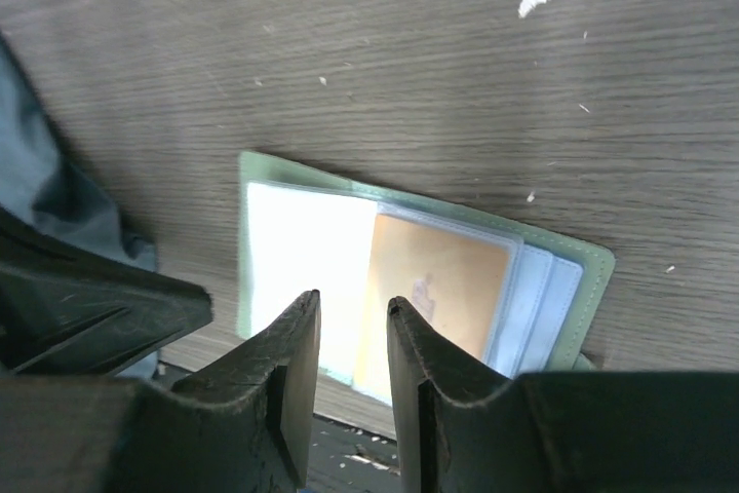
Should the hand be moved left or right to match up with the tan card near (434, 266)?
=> right
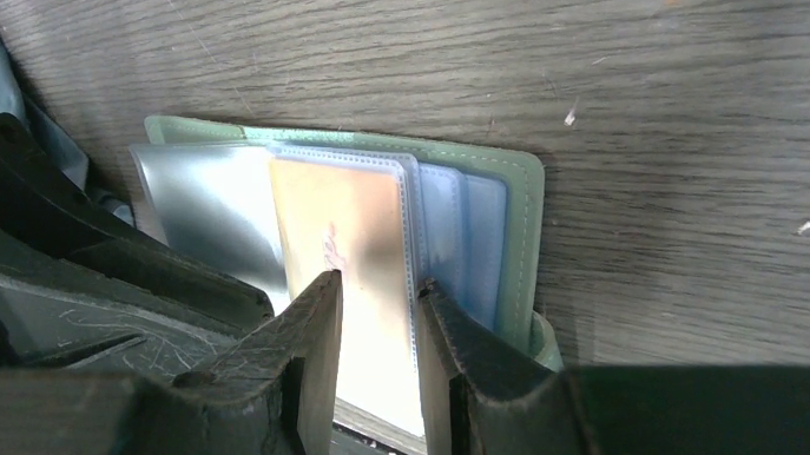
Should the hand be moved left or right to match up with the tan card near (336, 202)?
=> left
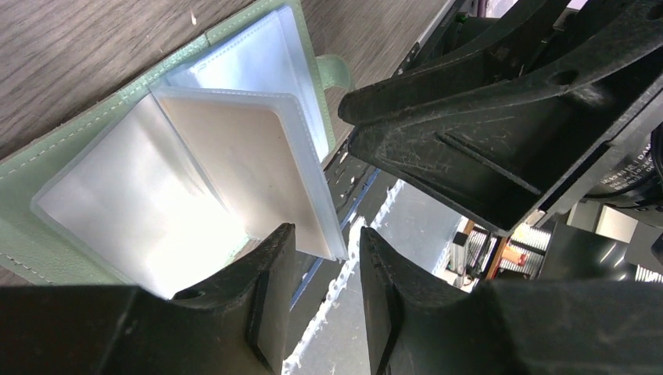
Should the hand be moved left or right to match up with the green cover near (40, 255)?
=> left
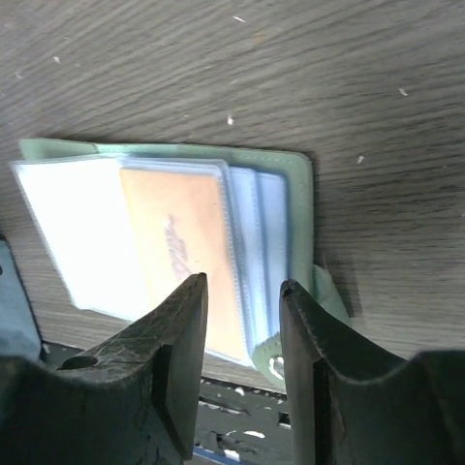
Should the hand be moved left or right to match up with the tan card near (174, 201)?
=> left
